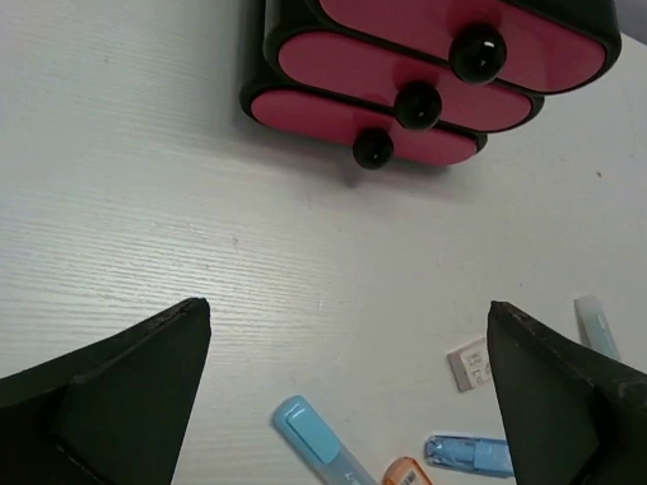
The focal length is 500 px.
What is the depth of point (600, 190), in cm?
54.2
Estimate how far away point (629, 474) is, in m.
0.069
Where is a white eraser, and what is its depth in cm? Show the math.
Location: (470, 359)
Edges: (466, 347), (480, 385)
Apparent span = √((480 − 466)² + (385 − 347)²) = 40 px
True span ≈ 3.1 cm
Depth = focal length × true span ÷ apparent span = 500 × 3.1 ÷ 40 = 38.8 cm
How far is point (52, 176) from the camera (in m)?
0.300
